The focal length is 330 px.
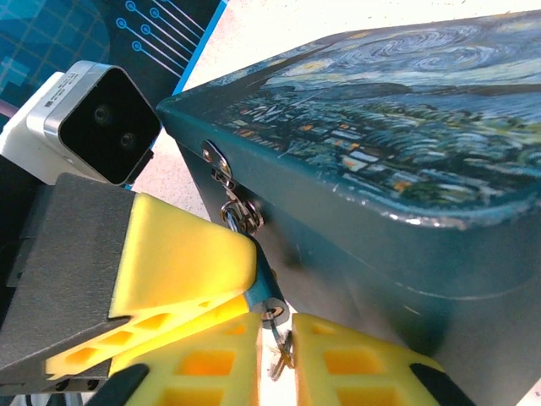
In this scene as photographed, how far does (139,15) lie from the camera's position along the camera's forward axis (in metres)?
0.62

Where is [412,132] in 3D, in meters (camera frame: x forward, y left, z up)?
(0.071, -0.030, 0.016)

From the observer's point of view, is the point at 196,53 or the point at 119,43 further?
the point at 196,53

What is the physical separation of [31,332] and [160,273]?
0.113 feet

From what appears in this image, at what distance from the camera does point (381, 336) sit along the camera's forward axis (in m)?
0.09

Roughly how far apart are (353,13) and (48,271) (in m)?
0.33

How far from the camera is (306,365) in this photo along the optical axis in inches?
2.50

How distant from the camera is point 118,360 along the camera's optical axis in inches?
4.26

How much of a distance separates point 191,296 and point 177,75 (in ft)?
2.26

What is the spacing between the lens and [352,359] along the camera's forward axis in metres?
0.07

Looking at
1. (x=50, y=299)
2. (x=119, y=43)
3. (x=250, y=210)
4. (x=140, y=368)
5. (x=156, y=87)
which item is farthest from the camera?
(x=156, y=87)

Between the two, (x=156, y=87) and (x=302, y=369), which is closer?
(x=302, y=369)

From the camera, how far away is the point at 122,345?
93 millimetres

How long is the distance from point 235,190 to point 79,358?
0.215 feet

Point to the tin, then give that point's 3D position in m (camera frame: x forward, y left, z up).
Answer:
(380, 169), at (0.061, -0.020, 0.007)

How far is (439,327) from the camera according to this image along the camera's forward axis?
6.5 cm

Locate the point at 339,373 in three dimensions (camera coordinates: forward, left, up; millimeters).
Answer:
(69, -14, -35)

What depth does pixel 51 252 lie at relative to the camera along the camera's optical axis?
0.09 meters
